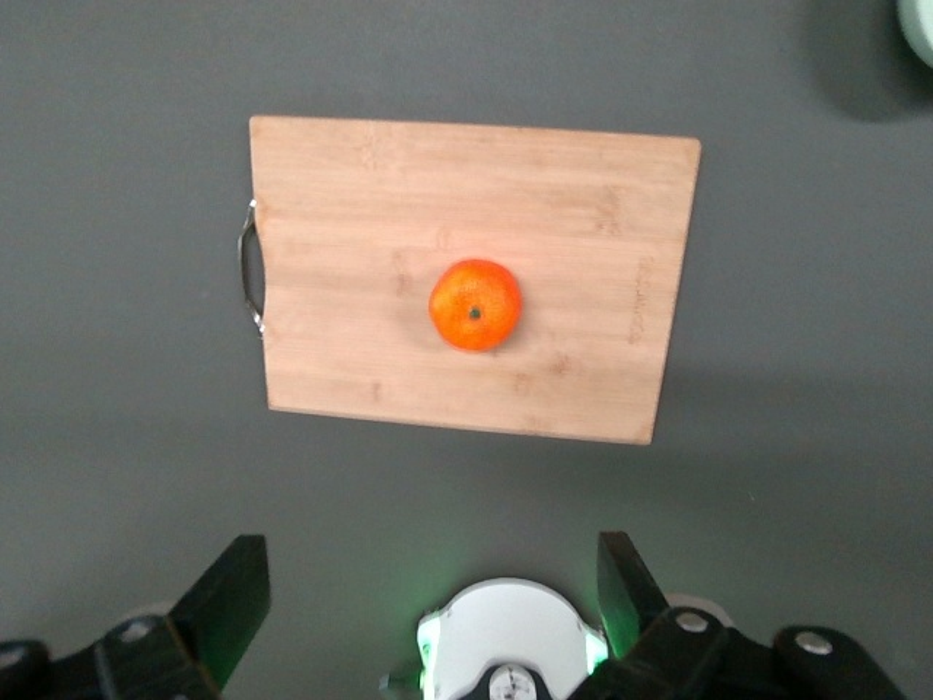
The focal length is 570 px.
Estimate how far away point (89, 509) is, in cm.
56.0
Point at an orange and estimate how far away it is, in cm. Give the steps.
Position in the image: (474, 306)
Edge pixels: (455, 346), (496, 262)
Apparent size = sqrt((496 - 455)^2 + (346 - 262)^2) = 93 px
True size: about 6.8 cm
Depth = focal length * true size / apparent size = 570 * 6.8 / 93 = 41.7 cm
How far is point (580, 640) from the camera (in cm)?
53.3
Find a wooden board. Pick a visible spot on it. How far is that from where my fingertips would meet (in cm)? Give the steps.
Where the fingertips would meet: pixel (435, 569), depth: about 16.4 cm
Wooden board: pixel (371, 207), depth: about 43.1 cm
Ahead = object depth - fingertip depth = 43.1 - 16.4 = 26.7 cm
Right of the fingertips: about -6.6 cm
Down from the fingertips: about -17.5 cm
Distance = sqrt(ahead^2 + right^2 + down^2) = sqrt(26.7^2 + (-6.6)^2 + (-17.5)^2) = 32.6 cm
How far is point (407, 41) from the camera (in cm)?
40.4
